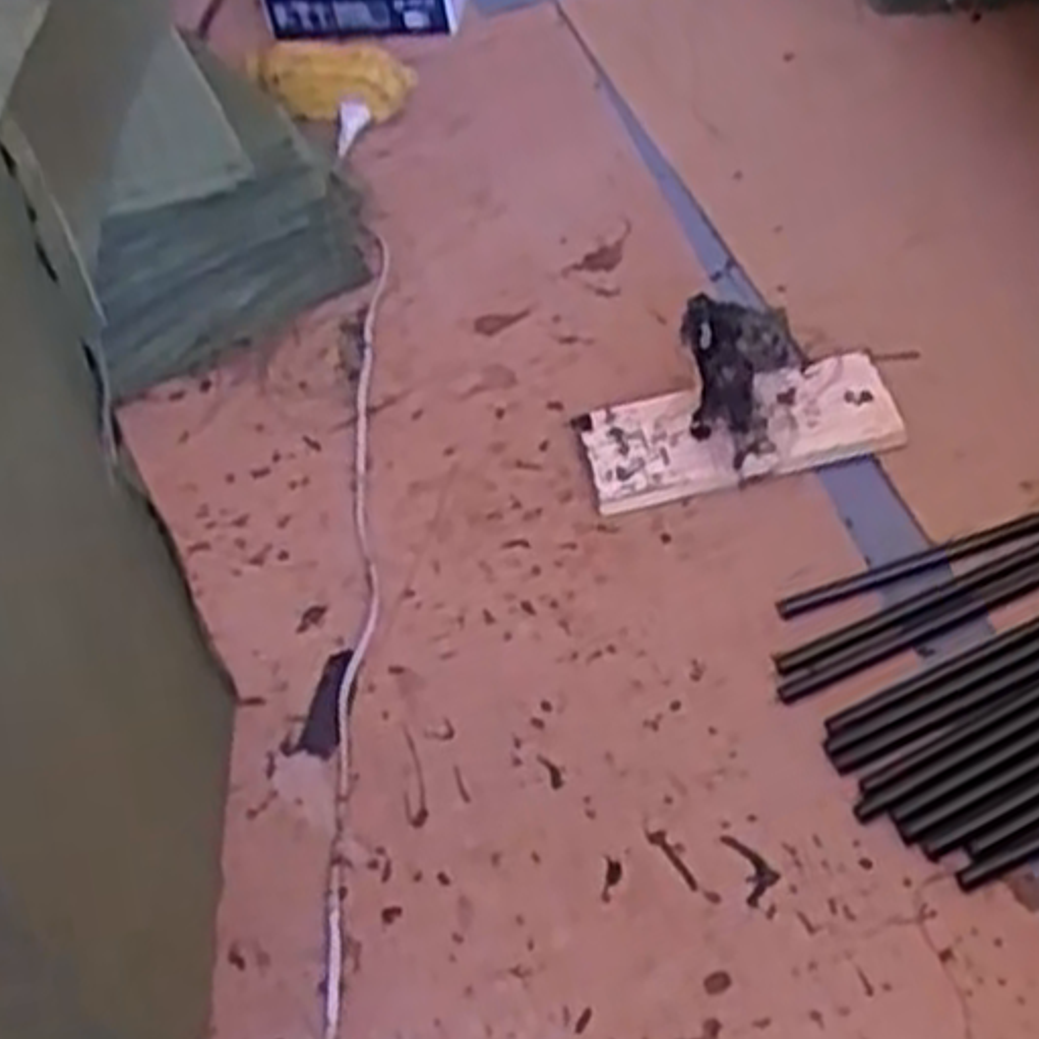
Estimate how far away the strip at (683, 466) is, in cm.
98.2
